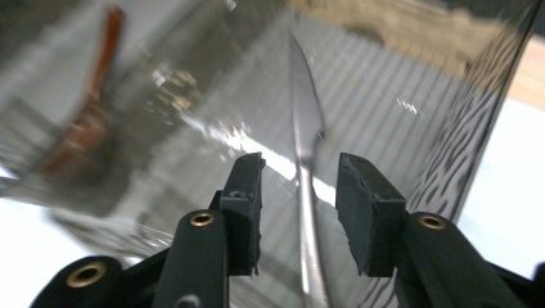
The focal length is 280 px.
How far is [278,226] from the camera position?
0.184 meters

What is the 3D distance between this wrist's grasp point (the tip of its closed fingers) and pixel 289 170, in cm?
8.7

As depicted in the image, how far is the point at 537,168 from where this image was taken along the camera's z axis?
0.189 meters

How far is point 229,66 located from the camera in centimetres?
23.9

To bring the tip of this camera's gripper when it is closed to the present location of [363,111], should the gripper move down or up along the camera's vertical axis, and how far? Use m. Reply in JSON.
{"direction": "up", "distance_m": 0.042}

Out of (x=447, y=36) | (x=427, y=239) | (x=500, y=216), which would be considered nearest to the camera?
(x=427, y=239)

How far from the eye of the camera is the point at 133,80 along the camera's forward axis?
24.0cm

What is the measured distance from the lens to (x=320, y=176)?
19.6 cm

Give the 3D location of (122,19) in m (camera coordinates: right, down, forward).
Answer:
(-0.142, -0.130, 0.265)

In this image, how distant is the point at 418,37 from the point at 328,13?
8.1 centimetres

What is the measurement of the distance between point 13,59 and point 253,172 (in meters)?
0.267

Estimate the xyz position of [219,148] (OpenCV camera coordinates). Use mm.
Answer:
(-39, -5, 209)

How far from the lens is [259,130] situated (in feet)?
0.699

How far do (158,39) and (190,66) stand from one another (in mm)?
48

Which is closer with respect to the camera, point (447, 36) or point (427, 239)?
point (427, 239)

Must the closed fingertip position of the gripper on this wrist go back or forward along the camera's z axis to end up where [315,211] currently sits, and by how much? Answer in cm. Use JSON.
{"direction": "forward", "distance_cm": 7.4}

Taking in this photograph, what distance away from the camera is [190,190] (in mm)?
198

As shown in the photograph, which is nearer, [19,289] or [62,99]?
[19,289]

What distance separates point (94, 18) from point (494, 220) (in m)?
0.371

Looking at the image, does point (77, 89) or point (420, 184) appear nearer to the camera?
point (420, 184)

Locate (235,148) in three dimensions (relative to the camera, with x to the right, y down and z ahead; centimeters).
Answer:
(-2.6, -0.5, 20.8)

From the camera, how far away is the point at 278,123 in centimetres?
21.4

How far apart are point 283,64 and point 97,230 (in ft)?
0.618

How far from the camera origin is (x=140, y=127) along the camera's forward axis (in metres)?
0.221

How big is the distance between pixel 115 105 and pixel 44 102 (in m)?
0.065

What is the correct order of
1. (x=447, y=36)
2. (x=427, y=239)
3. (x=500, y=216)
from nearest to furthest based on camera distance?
(x=427, y=239) < (x=500, y=216) < (x=447, y=36)

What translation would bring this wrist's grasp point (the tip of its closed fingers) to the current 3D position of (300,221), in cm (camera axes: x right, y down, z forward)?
(1.0, 3.6, 7.2)
